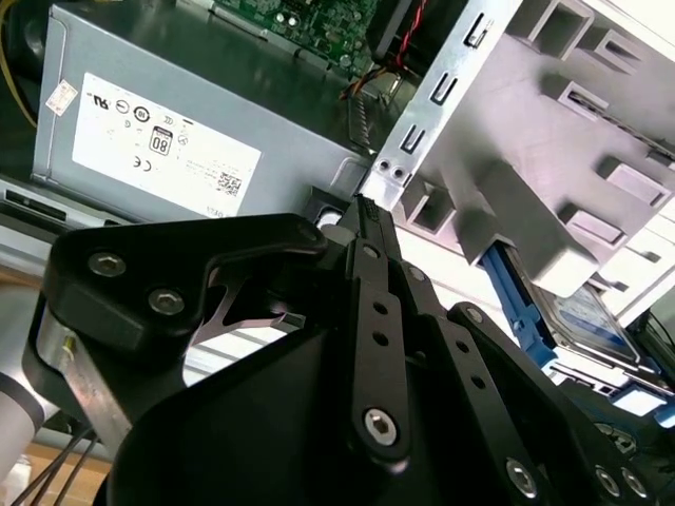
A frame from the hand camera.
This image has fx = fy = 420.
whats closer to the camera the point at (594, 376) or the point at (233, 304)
the point at (233, 304)
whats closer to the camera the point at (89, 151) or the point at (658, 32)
the point at (89, 151)
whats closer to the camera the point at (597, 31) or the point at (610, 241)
the point at (597, 31)
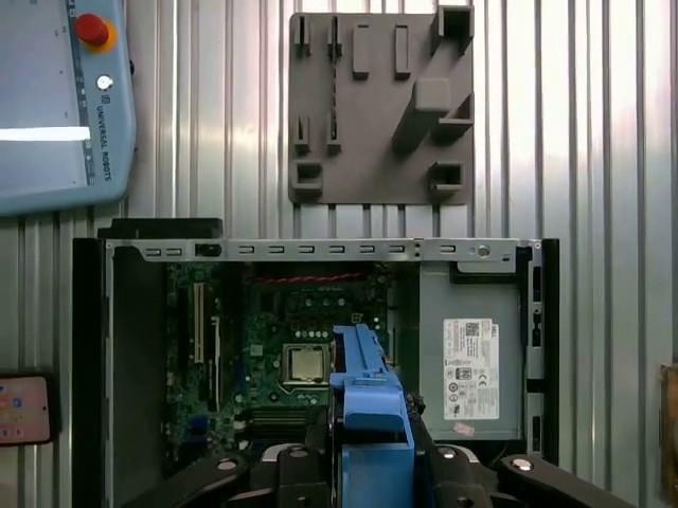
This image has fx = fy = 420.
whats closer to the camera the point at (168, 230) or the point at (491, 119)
the point at (168, 230)
